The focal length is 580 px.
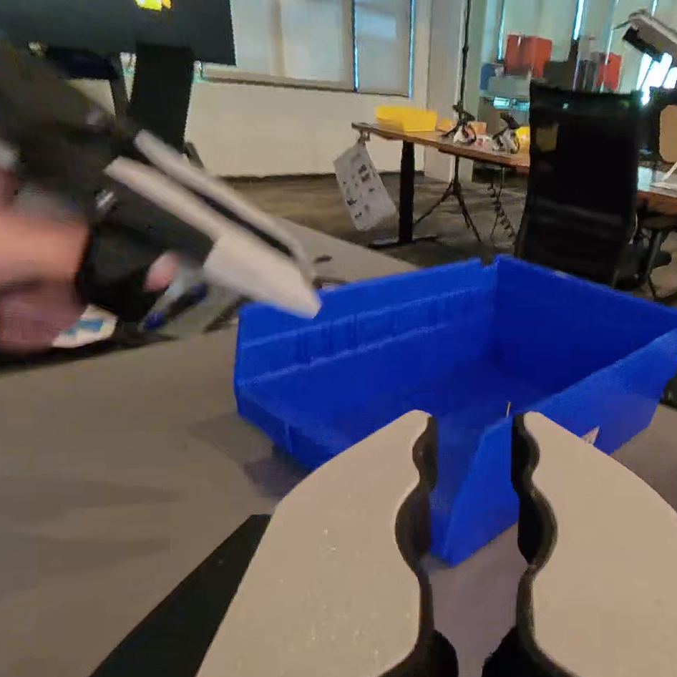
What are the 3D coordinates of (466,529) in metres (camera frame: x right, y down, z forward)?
(0.071, 0.106, 0.302)

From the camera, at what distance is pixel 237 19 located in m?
5.601

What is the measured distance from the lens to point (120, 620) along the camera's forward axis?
0.981ft

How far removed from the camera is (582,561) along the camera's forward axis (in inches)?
2.94

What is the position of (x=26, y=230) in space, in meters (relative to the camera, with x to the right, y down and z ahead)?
(-0.102, -0.032, 0.243)

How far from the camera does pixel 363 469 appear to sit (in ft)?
0.345

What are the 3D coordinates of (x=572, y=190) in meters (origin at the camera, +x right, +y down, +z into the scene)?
(0.878, -0.542, 2.153)

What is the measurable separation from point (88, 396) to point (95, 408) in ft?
0.077

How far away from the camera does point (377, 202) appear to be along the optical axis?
149.94 inches

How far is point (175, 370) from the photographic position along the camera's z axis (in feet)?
1.864

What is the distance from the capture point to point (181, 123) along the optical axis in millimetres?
2253

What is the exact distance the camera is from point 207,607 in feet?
0.256

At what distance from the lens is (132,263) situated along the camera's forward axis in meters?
0.244
